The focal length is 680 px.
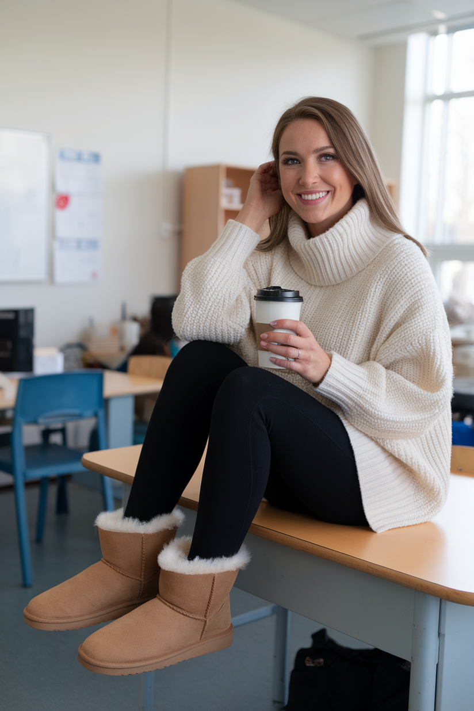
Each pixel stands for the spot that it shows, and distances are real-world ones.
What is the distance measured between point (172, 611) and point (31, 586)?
1547 mm

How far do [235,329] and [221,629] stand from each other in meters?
0.57

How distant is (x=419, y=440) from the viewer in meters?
1.22

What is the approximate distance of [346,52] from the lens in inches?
230

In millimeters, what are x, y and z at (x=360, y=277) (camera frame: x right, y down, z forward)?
(239, -151, 1319)

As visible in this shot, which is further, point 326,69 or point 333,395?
point 326,69

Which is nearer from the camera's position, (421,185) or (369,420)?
(369,420)

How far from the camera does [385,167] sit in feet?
20.1

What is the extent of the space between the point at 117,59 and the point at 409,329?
3.84m

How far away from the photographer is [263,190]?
4.91ft

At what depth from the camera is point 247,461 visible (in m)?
1.07

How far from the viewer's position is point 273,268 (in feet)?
4.80

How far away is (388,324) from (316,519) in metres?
0.37

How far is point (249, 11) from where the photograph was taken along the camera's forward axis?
200 inches

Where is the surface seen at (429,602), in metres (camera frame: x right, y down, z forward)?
(0.27, 0.34, 0.95)

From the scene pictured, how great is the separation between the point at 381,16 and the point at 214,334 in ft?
15.5

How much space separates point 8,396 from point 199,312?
152cm

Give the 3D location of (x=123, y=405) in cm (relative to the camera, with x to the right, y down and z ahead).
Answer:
(-50, 22, 300)

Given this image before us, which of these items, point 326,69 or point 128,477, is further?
point 326,69

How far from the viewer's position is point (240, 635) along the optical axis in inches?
85.7

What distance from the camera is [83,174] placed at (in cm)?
427

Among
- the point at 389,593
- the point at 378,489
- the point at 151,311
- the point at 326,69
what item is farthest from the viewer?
the point at 326,69

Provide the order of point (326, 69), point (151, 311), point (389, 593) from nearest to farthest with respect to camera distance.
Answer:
point (389, 593) < point (151, 311) < point (326, 69)
